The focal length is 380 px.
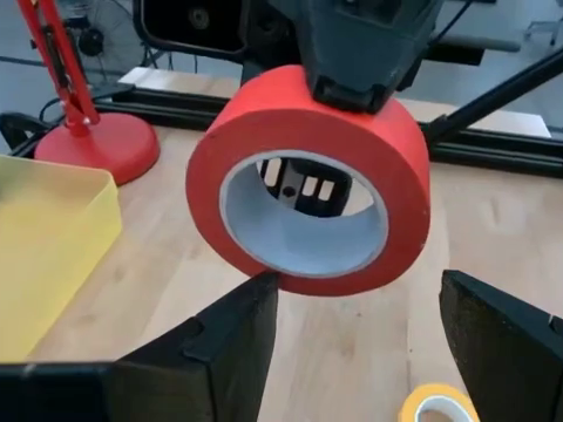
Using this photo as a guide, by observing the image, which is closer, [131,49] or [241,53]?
[241,53]

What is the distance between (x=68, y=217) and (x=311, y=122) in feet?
1.493

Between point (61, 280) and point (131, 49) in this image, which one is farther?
point (131, 49)

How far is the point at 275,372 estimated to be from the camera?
12.46 inches

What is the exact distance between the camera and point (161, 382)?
4.6cm

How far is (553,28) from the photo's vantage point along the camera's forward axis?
296.6cm

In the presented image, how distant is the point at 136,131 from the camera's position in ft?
1.775

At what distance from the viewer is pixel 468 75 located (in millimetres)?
766

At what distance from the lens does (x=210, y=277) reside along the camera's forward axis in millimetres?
392

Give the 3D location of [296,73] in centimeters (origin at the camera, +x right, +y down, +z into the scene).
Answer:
(0.4, -3.2, 8.9)

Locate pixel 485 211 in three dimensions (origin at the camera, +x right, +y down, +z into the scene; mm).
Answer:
(252, 1, 446)

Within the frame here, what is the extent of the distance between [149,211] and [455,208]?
14.61 inches

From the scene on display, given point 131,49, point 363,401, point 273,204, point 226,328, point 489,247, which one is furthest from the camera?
point 131,49

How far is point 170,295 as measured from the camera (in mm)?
377

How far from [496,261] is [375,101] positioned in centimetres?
38.4

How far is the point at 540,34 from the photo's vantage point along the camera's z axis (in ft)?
9.746

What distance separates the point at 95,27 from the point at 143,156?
2.265 m

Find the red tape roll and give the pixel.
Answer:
(309,181)
